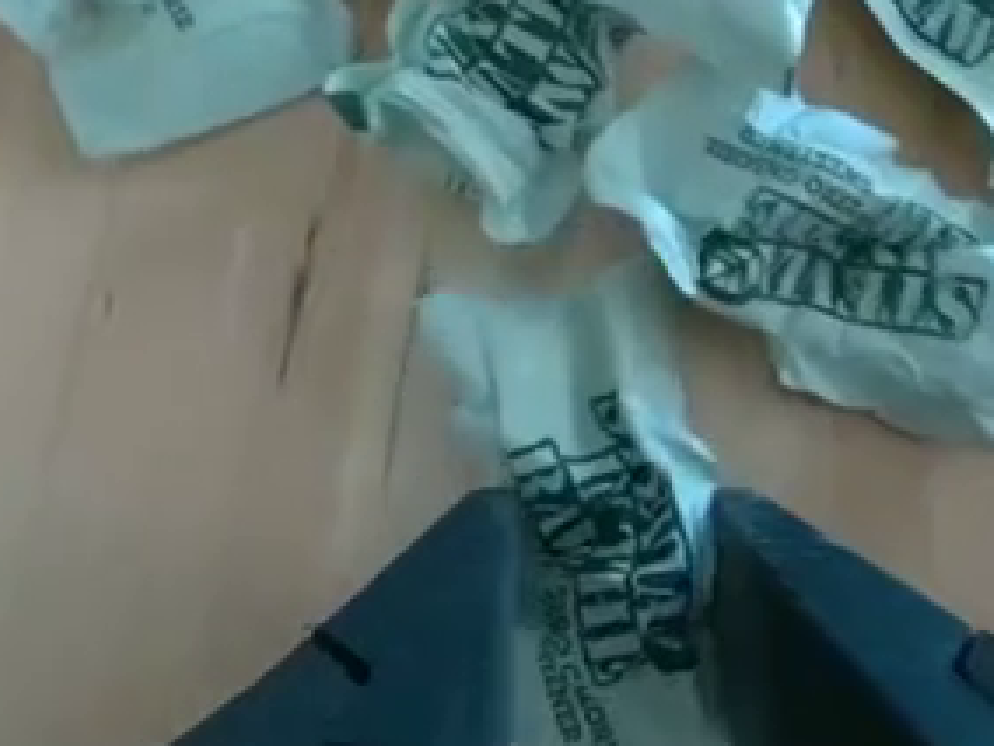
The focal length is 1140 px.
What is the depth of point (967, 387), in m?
0.11
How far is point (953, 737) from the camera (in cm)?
6.4
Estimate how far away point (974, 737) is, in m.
0.06
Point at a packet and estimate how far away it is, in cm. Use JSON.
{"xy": [936, 306], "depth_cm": 10.8}
